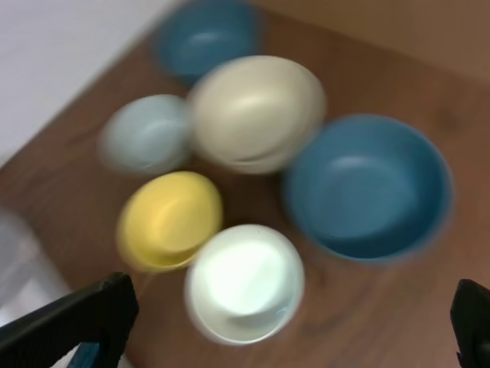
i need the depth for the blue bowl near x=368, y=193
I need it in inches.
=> 16.1 inches
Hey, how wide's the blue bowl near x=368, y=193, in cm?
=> 17.3 centimeters
